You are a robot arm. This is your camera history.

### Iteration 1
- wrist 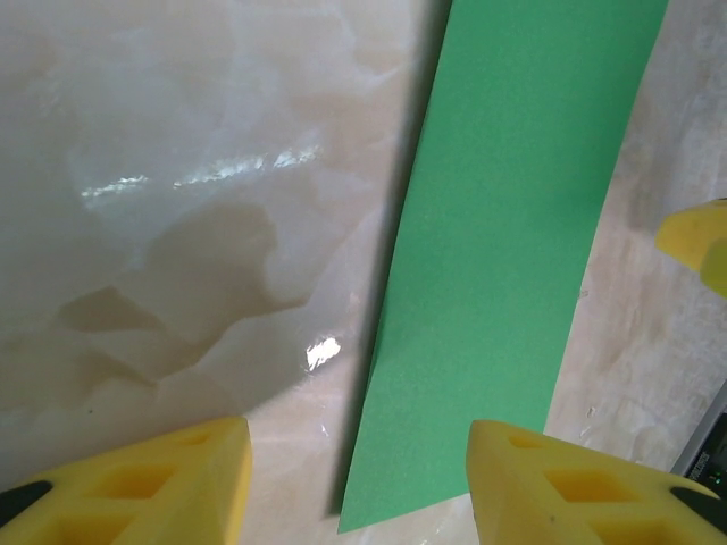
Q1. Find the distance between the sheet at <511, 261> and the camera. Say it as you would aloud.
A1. fifteen centimetres

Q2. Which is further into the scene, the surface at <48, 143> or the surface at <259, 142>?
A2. the surface at <259, 142>

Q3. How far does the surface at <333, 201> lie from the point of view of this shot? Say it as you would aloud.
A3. ten centimetres


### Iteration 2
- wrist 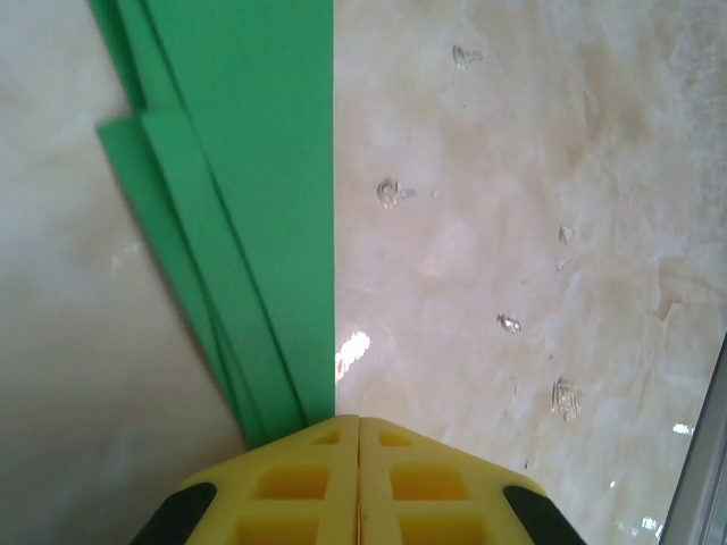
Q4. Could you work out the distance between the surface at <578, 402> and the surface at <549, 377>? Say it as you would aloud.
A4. two centimetres

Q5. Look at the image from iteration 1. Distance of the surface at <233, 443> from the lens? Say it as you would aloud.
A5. eight centimetres

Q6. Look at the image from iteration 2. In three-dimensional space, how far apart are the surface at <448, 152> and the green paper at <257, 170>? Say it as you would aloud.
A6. six centimetres


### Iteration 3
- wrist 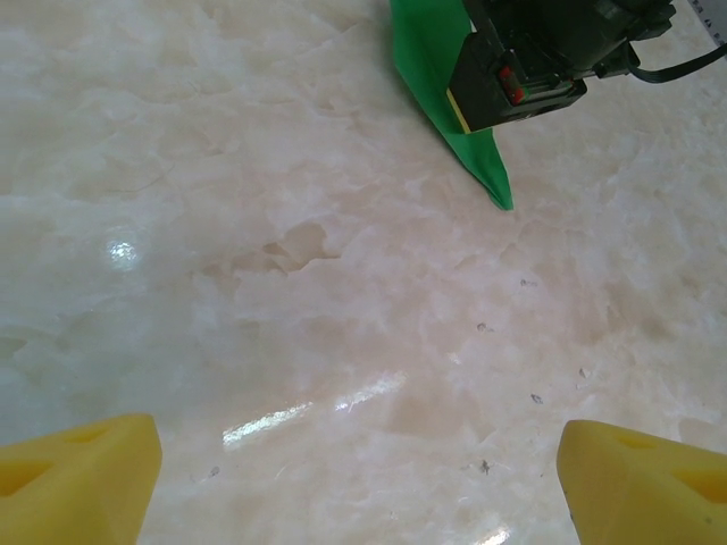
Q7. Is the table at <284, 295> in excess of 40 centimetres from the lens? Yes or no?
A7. no

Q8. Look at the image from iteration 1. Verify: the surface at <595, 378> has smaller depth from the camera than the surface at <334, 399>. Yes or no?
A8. no

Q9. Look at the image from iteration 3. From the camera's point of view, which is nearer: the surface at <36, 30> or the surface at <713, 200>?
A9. the surface at <36, 30>

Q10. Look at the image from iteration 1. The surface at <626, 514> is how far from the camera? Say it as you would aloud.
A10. six centimetres

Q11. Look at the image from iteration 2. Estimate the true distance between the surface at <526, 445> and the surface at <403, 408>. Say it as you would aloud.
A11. five centimetres

